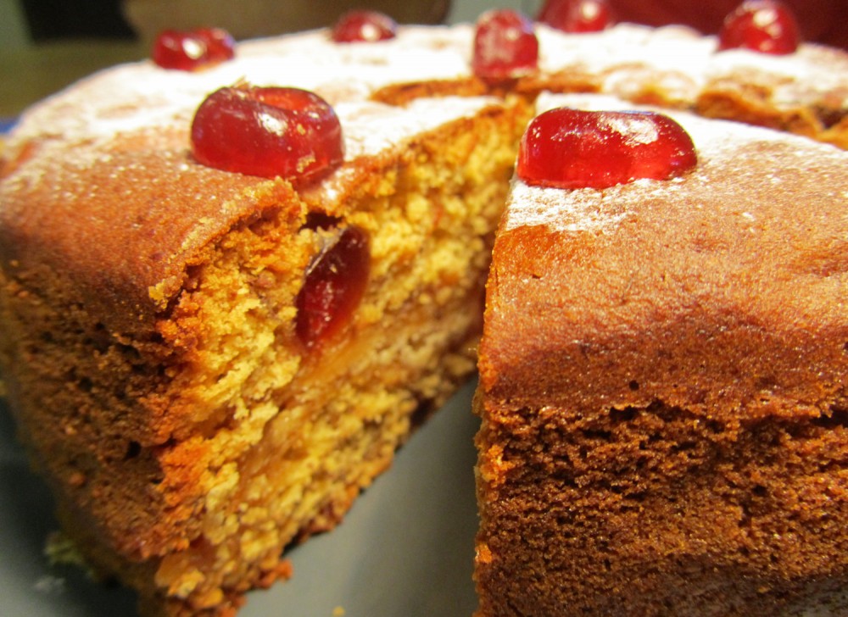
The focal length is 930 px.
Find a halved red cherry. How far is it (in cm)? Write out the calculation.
Pixel: (601, 148)
Edge pixels: (518, 152), (693, 147)
Apparent size = √((693 − 518)² + (152 − 147)²) = 175 px
Actual size ≈ 2.0 cm
Depth = focal length × actual size / apparent size = 930 × 2.0 / 175 = 10.6 cm
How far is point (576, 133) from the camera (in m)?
0.106
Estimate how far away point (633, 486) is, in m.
0.096
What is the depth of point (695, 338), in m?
0.091
